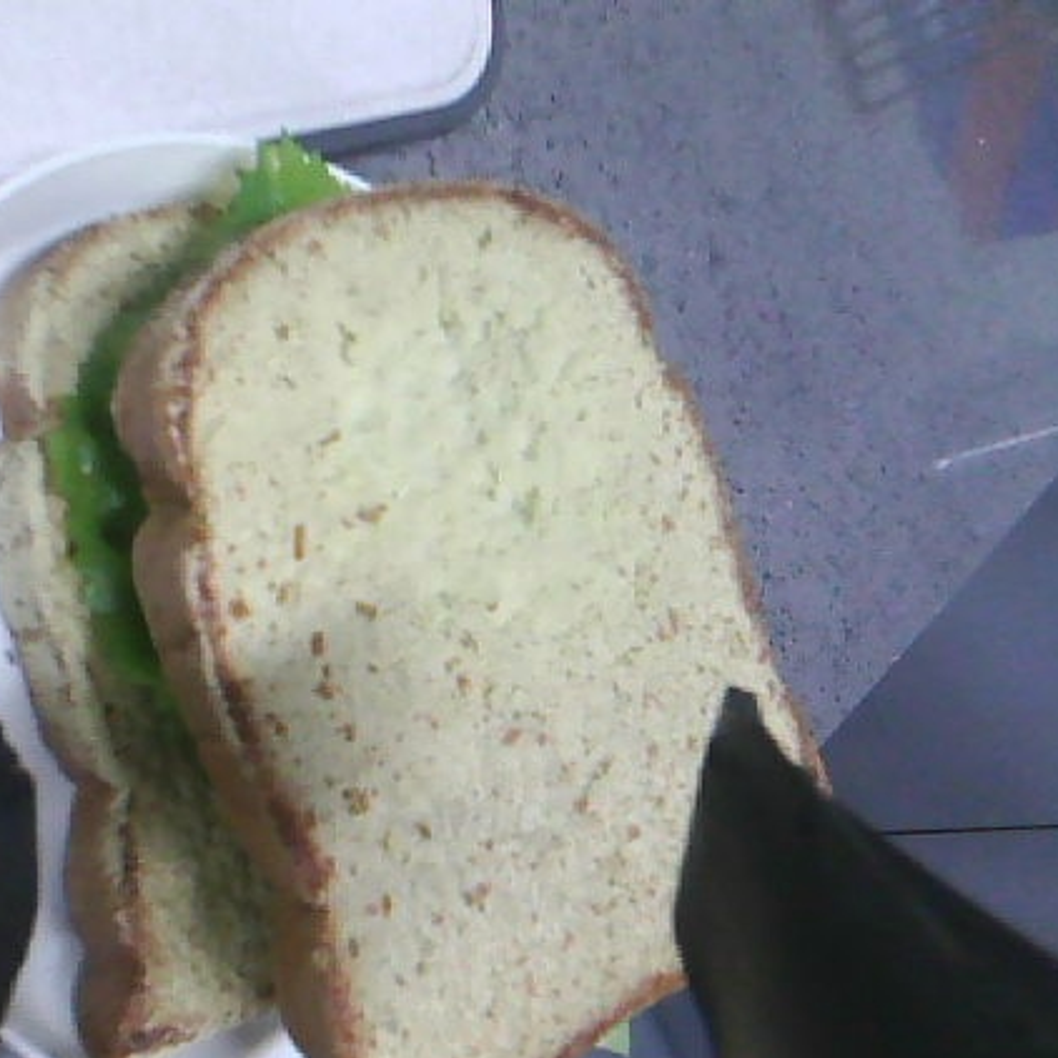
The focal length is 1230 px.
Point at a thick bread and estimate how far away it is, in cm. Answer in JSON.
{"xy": [445, 577], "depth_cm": 19.6}
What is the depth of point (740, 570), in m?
0.23
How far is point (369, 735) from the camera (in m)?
0.18
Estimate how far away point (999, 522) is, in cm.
48.8
